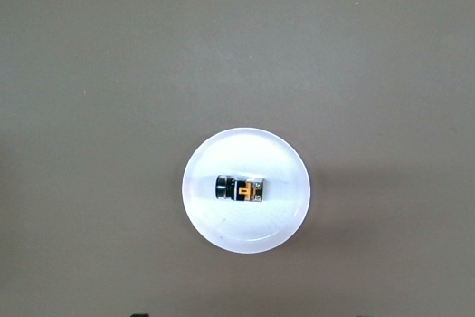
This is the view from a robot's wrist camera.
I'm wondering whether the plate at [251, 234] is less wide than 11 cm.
No
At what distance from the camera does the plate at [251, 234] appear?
Around 21.2 in
